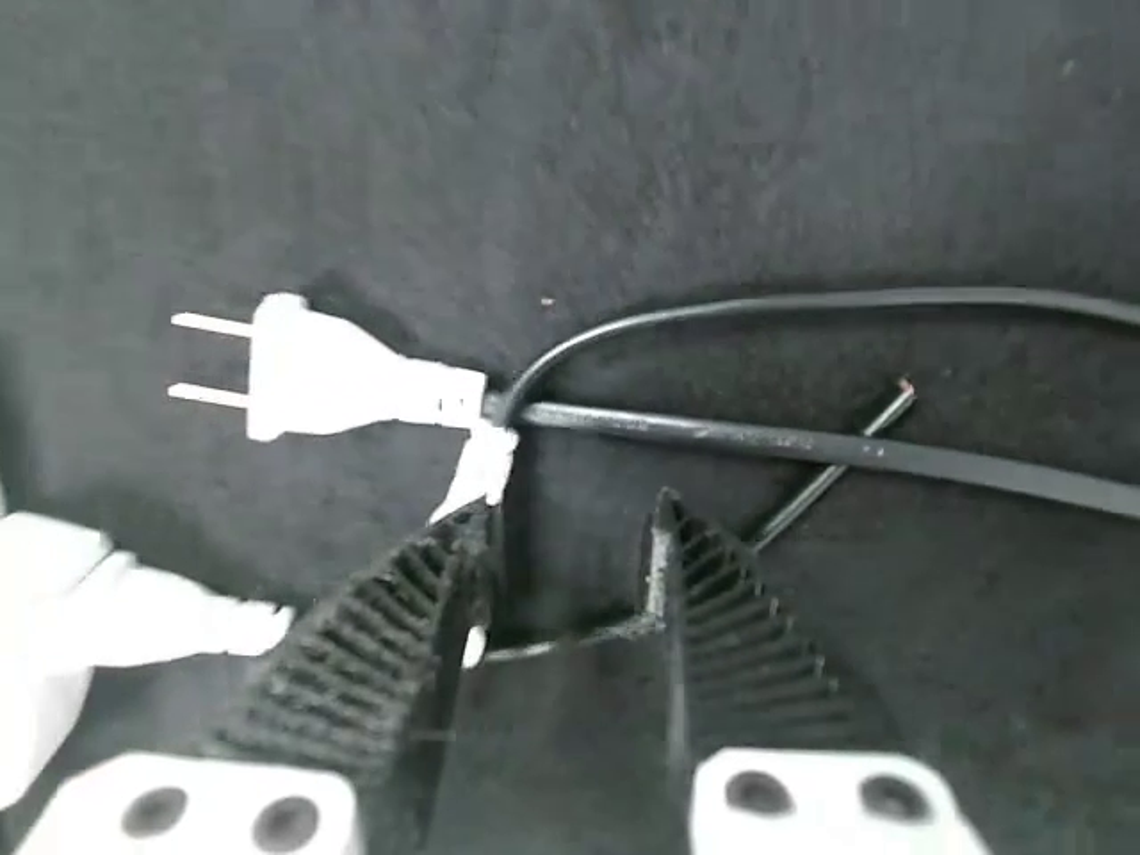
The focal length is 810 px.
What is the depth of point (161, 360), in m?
0.152
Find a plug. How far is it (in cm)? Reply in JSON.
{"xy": [323, 378], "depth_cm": 13.8}
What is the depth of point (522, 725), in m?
0.160
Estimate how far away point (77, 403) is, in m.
0.157
